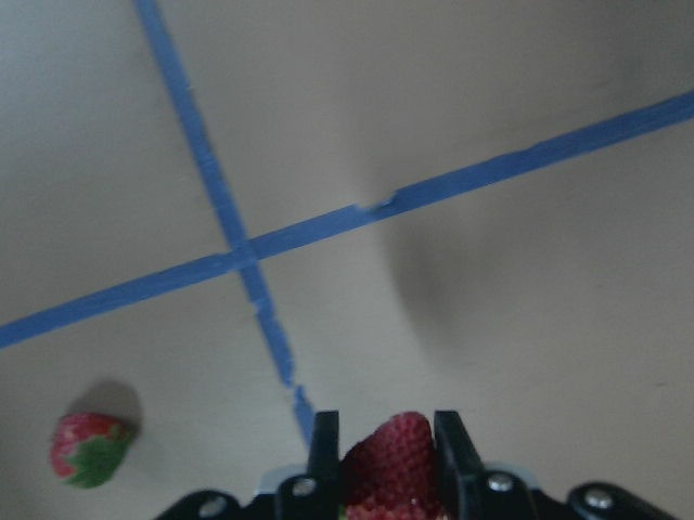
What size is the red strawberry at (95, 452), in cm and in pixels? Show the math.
Actual size ≈ 3.0 cm
Endpoints: (55, 432), (118, 464)
Size in the image = √((118 − 55)² + (464 − 432)²) = 71 px
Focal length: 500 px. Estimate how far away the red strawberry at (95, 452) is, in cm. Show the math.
Distance = focal length × actual size ÷ size in the image = 500 × 3.0 ÷ 71 = 21.1 cm
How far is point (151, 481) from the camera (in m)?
0.240
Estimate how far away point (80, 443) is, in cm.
21.0
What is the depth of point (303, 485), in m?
0.112
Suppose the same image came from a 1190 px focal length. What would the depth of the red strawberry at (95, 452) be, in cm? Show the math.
Distance = focal length × actual size ÷ size in the image = 1190 × 3.0 ÷ 71 = 50.3 cm
